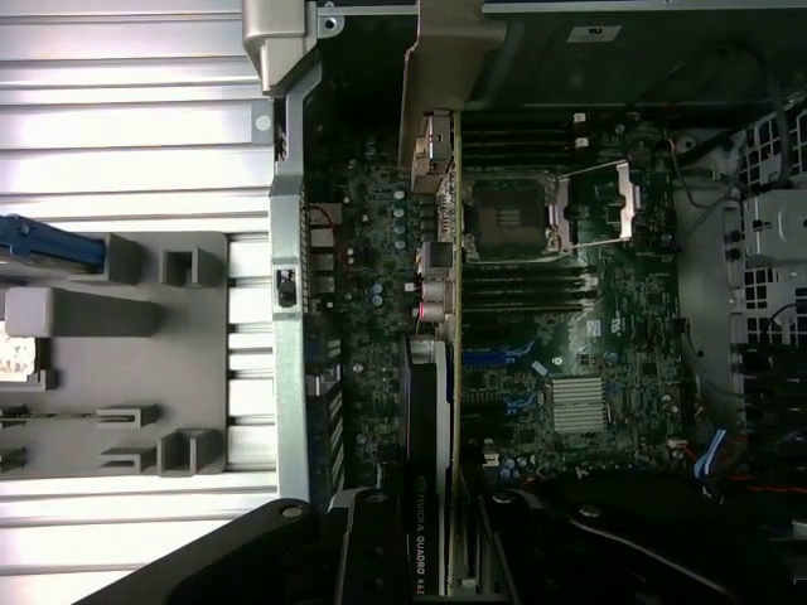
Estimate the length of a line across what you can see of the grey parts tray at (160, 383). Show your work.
True span ≈ 16.9 cm
Edges: (114, 266), (114, 474)
Apparent span = 474 − 266 = 208 px
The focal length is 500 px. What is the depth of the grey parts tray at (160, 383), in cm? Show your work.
Depth = focal length × true span ÷ apparent span = 500 × 16.9 ÷ 208 = 40.6 cm
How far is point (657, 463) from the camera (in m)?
0.413
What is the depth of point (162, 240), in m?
0.429
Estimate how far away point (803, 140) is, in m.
0.367
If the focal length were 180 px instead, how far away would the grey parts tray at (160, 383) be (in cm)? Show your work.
Depth = focal length × true span ÷ apparent span = 180 × 16.9 ÷ 208 = 14.6 cm
